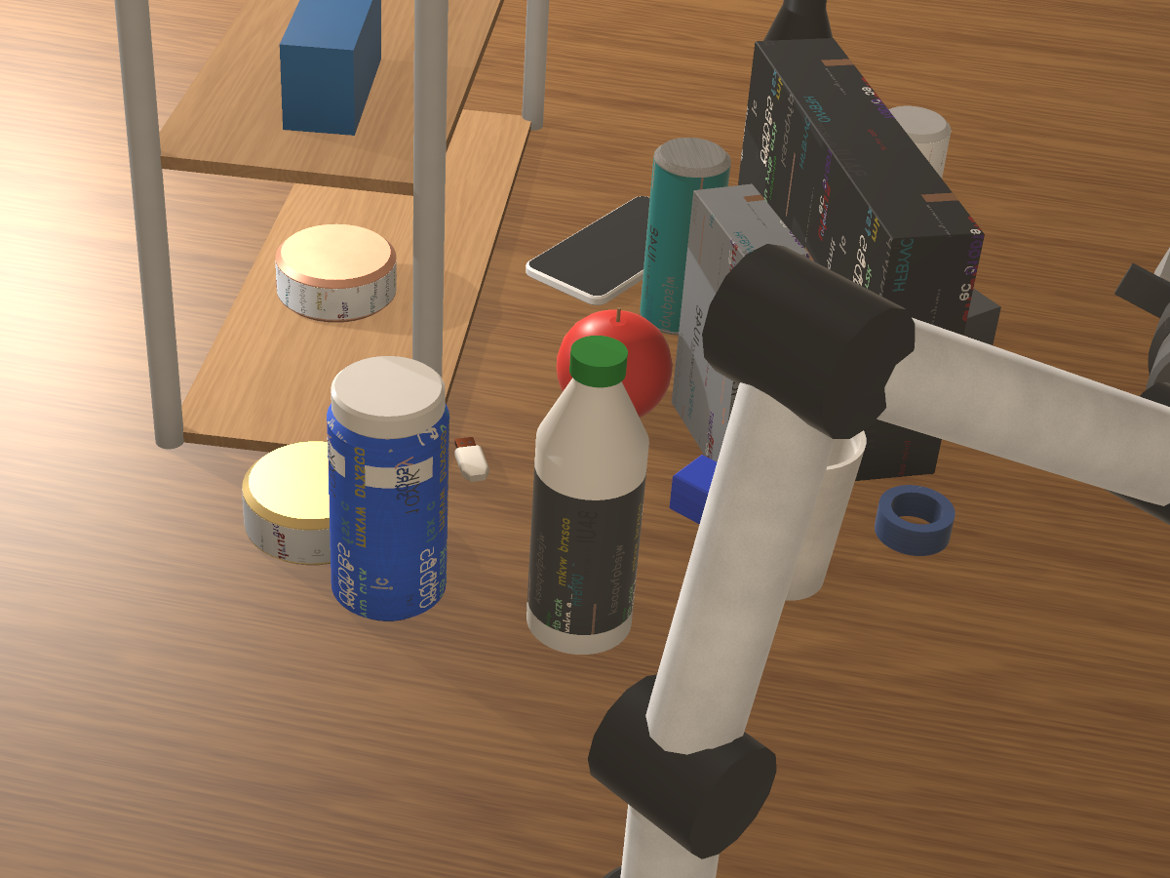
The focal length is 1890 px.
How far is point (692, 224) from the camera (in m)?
1.194
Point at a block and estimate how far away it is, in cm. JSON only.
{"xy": [330, 64], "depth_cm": 110.1}
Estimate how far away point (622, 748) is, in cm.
80.9
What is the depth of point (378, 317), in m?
1.331
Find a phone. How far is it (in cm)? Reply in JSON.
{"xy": [598, 256], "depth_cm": 141.7}
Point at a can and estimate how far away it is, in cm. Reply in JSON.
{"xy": [672, 222], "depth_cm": 129.5}
